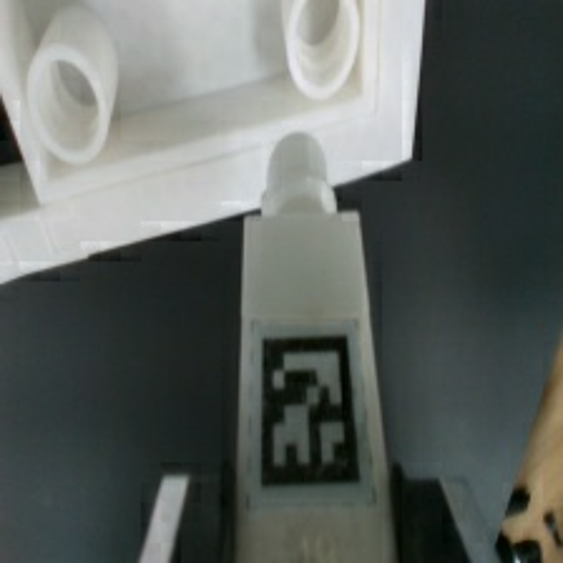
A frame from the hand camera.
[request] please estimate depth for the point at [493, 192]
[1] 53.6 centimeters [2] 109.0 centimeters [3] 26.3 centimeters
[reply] 3
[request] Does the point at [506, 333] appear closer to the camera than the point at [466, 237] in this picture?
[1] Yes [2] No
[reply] 2
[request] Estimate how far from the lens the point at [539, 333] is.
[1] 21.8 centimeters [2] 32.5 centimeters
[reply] 2
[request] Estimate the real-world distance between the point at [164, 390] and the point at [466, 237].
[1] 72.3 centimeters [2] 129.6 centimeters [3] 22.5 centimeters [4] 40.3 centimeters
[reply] 3
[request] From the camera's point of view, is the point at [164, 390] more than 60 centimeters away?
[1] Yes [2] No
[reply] 2
